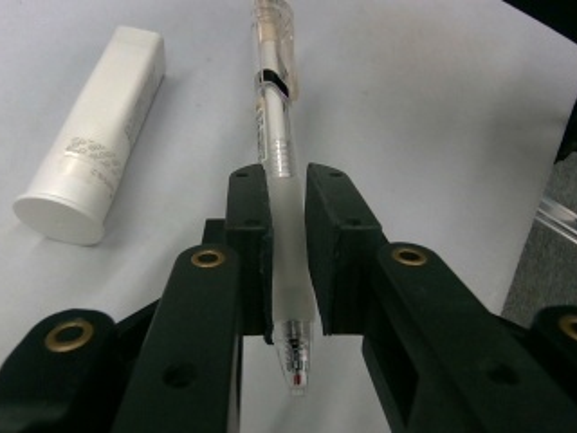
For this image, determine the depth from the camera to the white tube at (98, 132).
The depth is 4.8 in.

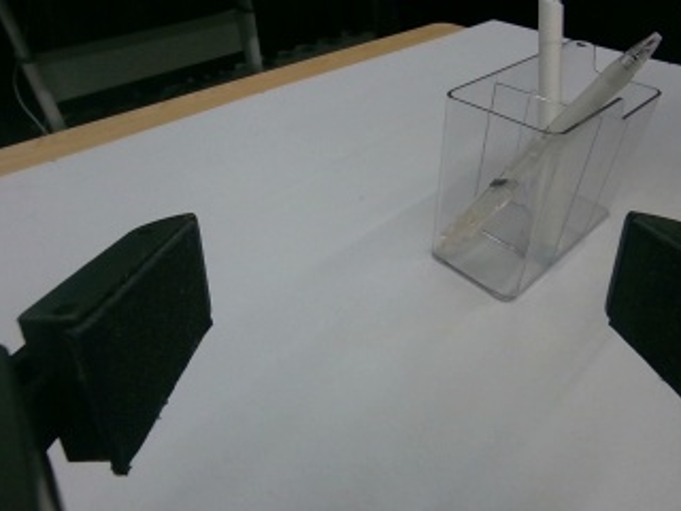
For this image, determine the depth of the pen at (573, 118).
The depth is 8.0 in.

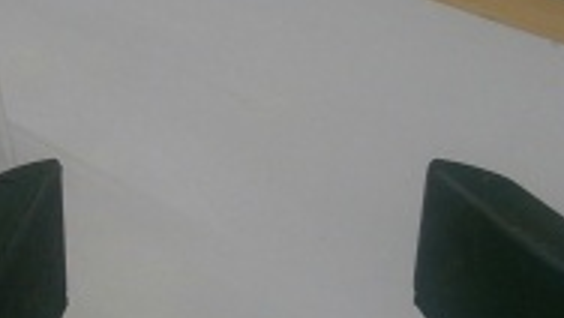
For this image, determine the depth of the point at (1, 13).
The depth is 14.6 in.

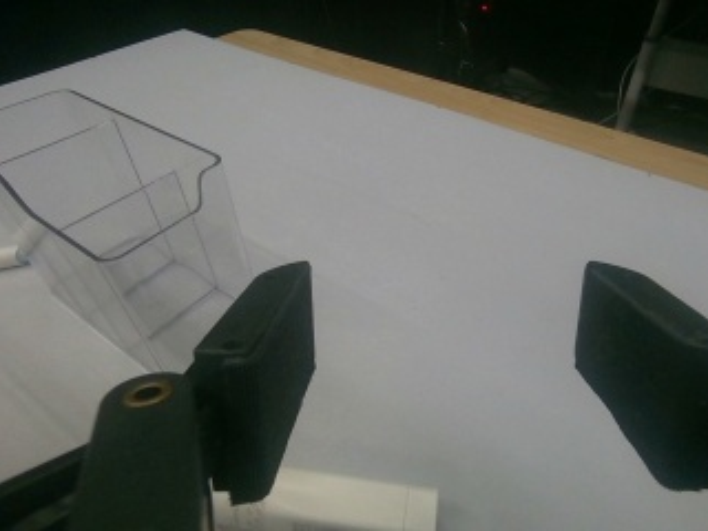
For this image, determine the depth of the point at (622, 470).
The depth is 7.7 in.

